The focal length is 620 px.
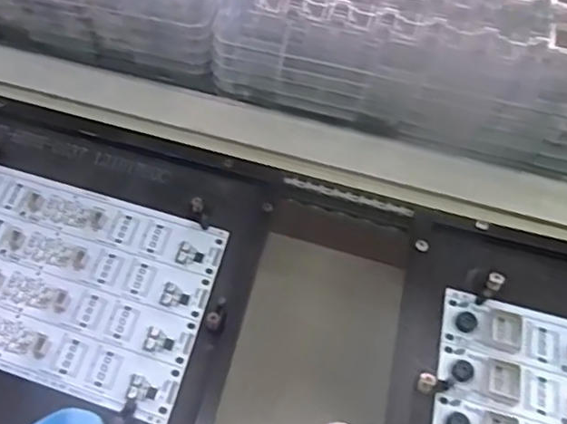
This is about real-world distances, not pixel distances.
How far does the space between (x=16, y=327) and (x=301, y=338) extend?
0.701ft

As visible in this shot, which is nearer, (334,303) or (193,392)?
(193,392)

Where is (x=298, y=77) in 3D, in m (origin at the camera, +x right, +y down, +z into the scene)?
(0.009, -0.093, 0.428)

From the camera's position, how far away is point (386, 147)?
0.455 meters

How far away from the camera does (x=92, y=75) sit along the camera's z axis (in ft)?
1.538

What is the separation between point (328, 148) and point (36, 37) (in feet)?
0.808

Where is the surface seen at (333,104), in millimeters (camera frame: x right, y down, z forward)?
(34, -76, 442)

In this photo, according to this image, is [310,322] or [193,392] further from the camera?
[310,322]

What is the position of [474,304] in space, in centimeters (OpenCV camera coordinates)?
(11.3, 5.5, 40.8)

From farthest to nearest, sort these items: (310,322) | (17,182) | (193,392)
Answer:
(310,322)
(17,182)
(193,392)

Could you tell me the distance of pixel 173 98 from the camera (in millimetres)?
456

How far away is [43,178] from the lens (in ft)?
1.397

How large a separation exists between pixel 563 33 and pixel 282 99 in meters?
0.178

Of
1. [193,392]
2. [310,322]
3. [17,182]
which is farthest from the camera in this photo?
[310,322]

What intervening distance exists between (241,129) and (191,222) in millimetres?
79

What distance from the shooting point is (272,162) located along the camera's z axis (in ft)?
1.471

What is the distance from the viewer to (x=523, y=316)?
0.407 meters

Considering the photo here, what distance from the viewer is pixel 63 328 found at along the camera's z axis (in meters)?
0.384

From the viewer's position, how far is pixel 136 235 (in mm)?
417

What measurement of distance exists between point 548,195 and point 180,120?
257 millimetres

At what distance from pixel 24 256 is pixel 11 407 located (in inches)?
3.80

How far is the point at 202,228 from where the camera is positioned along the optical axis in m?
0.422

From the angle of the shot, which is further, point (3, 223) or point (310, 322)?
point (310, 322)
